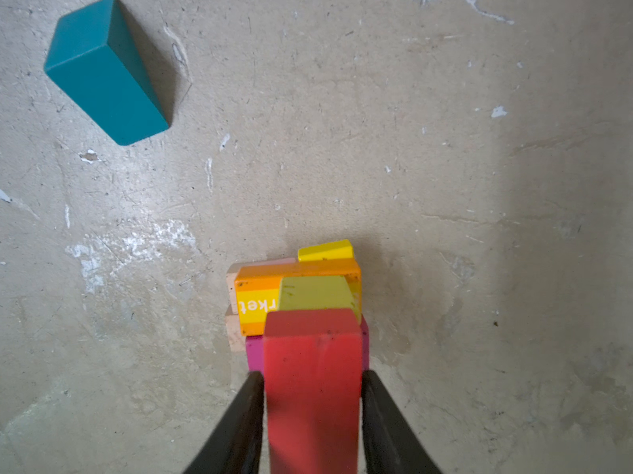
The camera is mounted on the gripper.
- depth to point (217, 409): 192 mm
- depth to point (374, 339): 184 mm
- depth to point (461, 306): 181 mm
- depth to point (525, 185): 162 mm
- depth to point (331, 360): 78 mm
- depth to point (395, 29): 135 mm
